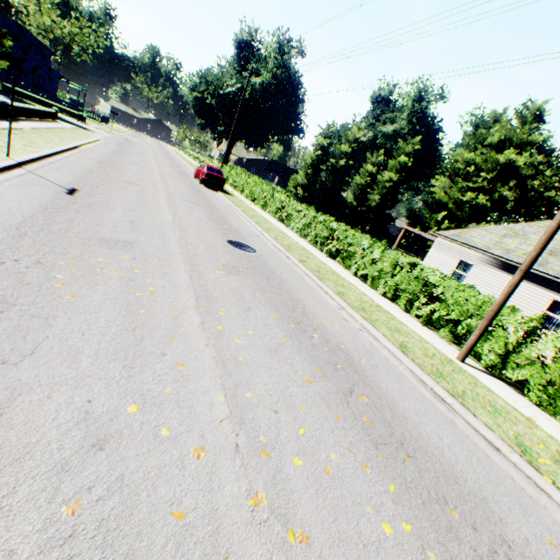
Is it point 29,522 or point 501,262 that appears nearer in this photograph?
point 29,522

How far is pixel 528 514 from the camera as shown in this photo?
3.50 meters

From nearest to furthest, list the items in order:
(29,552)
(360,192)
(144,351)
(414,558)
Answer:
(29,552)
(414,558)
(144,351)
(360,192)

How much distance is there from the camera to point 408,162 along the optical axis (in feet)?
142

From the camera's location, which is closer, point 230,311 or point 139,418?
point 139,418

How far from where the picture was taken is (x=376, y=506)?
9.15 ft

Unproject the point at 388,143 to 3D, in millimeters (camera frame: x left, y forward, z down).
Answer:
(-19200, 49750, -24331)

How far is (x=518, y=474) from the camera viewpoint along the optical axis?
13.6 ft

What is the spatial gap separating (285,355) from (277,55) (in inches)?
2011

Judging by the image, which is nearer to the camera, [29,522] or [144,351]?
[29,522]

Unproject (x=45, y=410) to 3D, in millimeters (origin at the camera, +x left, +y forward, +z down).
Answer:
(2011, 2406, 1124)

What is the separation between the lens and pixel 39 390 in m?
2.54

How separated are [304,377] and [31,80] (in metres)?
68.3

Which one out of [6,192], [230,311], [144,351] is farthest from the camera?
[6,192]

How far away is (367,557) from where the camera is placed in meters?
2.33

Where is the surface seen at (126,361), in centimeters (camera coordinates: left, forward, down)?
(177, 323, 94)

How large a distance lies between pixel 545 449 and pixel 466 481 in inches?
104

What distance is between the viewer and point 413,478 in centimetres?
330

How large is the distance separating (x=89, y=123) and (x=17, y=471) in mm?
46306

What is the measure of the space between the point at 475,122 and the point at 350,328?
70.0 m

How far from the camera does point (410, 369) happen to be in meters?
6.01

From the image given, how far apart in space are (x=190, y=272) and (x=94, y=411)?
12.7ft

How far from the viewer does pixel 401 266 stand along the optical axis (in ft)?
35.1
